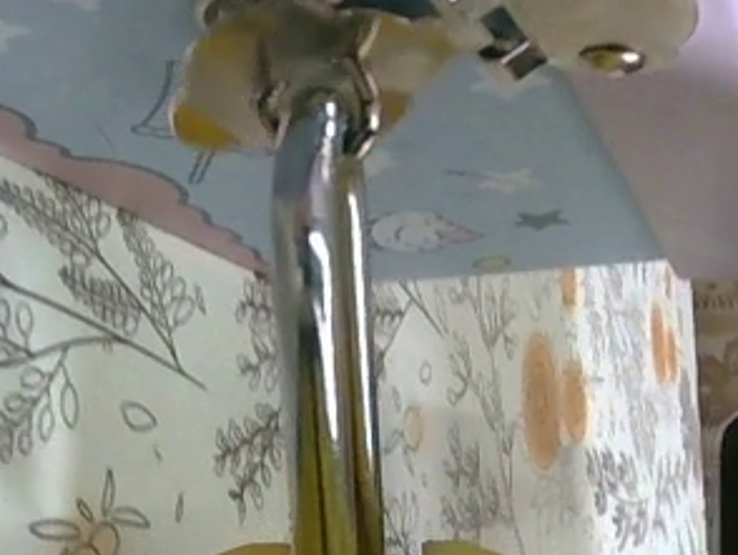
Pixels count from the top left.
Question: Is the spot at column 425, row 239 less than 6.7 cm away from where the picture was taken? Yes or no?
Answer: No.

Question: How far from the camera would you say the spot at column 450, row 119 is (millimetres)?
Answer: 87 mm.

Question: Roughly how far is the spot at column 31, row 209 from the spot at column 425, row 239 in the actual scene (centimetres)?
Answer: 4.7 cm.

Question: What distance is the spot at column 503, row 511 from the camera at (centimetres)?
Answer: 24.6 cm.

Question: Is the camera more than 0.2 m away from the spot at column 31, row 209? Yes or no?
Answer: No.

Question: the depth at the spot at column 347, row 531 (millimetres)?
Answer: 67 mm.

